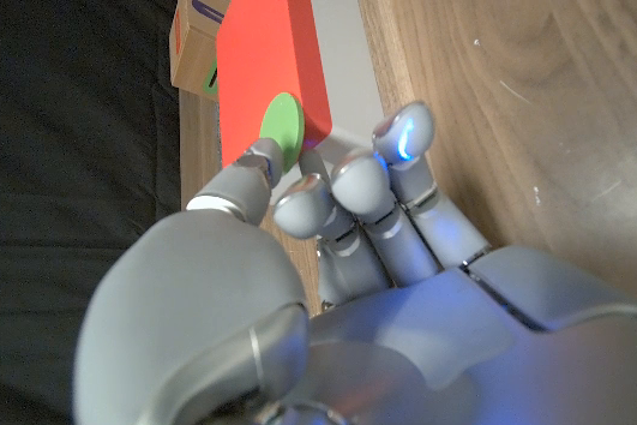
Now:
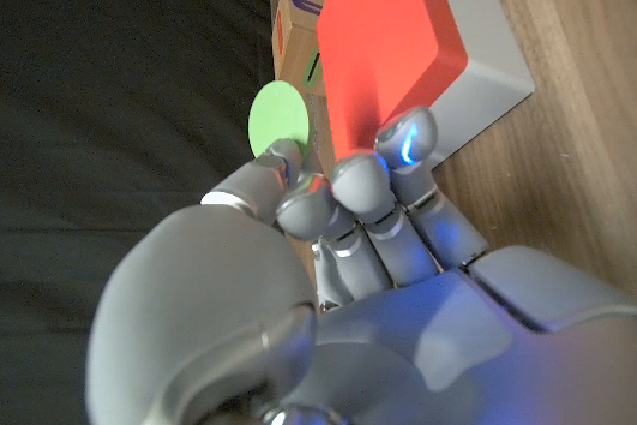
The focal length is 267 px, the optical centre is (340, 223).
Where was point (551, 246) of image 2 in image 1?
hidden
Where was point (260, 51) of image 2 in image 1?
[162, 46]
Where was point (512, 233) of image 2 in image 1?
hidden
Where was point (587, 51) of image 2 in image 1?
[424, 100]
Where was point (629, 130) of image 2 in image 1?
[447, 162]
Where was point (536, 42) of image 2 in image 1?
[395, 88]
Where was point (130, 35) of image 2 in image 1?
out of view
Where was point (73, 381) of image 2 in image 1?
out of view
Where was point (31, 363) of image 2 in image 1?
out of view
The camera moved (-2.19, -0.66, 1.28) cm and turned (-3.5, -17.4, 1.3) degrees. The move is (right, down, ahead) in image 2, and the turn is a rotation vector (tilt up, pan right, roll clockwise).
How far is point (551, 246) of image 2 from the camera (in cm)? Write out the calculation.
Match in image 1: hidden, so can't triangulate
Estimated depth: about 15.1 cm
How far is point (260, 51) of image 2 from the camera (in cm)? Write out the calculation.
Match in image 1: (162, 46)
Lens distortion: small, but non-square pixels can throw off triangulation
Estimated depth: about 81.9 cm
